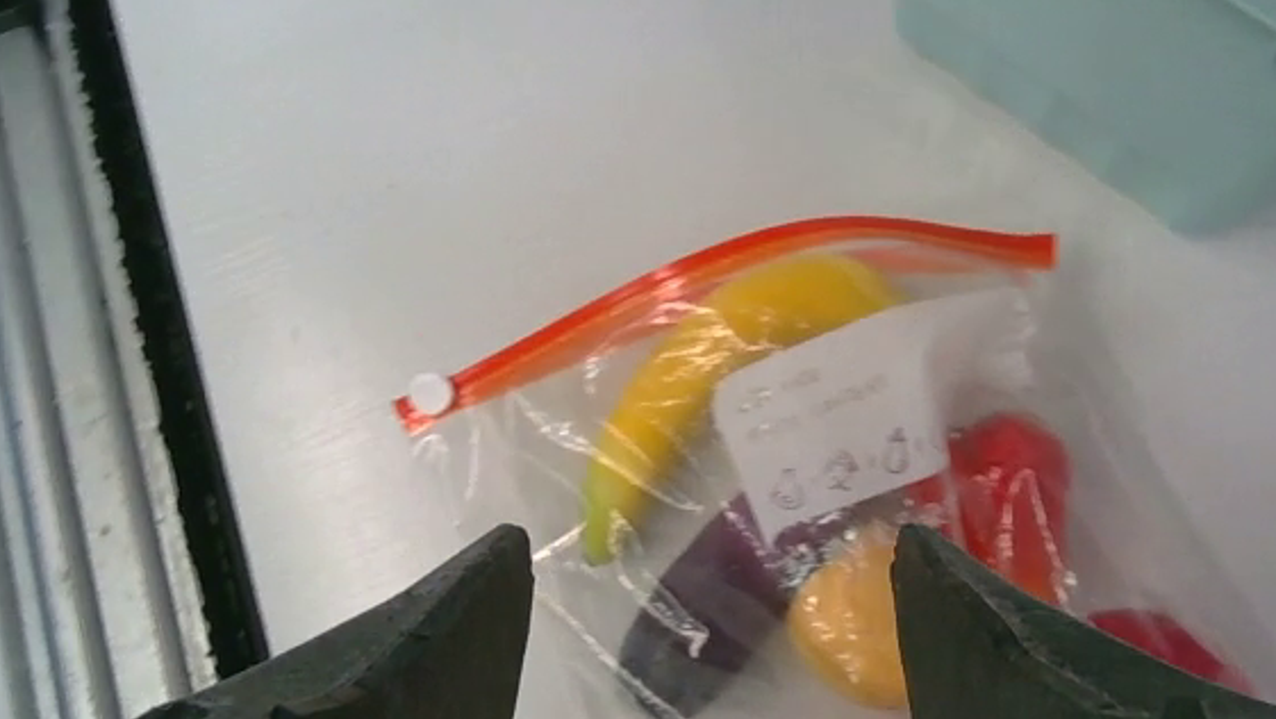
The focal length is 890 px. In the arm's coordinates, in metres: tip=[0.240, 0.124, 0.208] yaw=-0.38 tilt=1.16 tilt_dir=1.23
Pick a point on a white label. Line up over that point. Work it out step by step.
White label: pixel (833, 422)
Where the gripper would land: (749, 618)
Offset right in the image ≈ 0.028 m
Offset up in the image ≈ 0.056 m
Image right, in the arm's axes = (cos(yaw), sin(yaw)) = (cos(-0.38), sin(-0.38)) = (0.929, -0.371)
Image up, in the arm's axes = (-sin(yaw), cos(yaw)) = (0.371, 0.929)
Move = offset right · image right + offset up · image up = 0.028 · (0.929, -0.371) + 0.056 · (0.371, 0.929) = (0.047, 0.042) m
New position = tip + move = (0.240, 0.124) + (0.047, 0.042) = (0.287, 0.166) m
Length of the move = √(0.047² + 0.042²) = 0.063 m
Lined up before the move (within 0.02 m)? 0.063 ≥ 0.02, so no
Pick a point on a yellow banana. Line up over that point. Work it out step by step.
Yellow banana: pixel (788, 299)
Where the gripper would land: (749, 618)
Offset right in the image ≈ 0.015 m
Offset up in the image ≈ 0.107 m
Image right, in the arm's axes = (cos(yaw), sin(yaw)) = (cos(-0.38), sin(-0.38)) = (0.929, -0.371)
Image up, in the arm's axes = (-sin(yaw), cos(yaw)) = (0.371, 0.929)
Move = offset right · image right + offset up · image up = 0.015 · (0.929, -0.371) + 0.107 · (0.371, 0.929) = (0.054, 0.094) m
New position = tip + move = (0.240, 0.124) + (0.054, 0.094) = (0.294, 0.218) m
Length of the move = √(0.054² + 0.094²) = 0.108 m
Lined up before the move (within 0.02 m)? 0.108 ≥ 0.02, so no
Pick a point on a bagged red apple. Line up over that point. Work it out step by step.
Bagged red apple: pixel (983, 417)
Where the gripper would land: (749, 618)
Offset right in the image ≈ 0.079 m
Offset up in the image ≈ 0.063 m
Image right, in the arm's axes = (cos(yaw), sin(yaw)) = (cos(-0.38), sin(-0.38)) = (0.929, -0.371)
Image up, in the arm's axes = (-sin(yaw), cos(yaw)) = (0.371, 0.929)
Move = offset right · image right + offset up · image up = 0.079 · (0.929, -0.371) + 0.063 · (0.371, 0.929) = (0.097, 0.029) m
New position = tip + move = (0.240, 0.124) + (0.097, 0.029) = (0.337, 0.153) m
Length of the move = √(0.097² + 0.029²) = 0.101 m
Lined up before the move (within 0.02 m)? 0.101 ≥ 0.02, so no
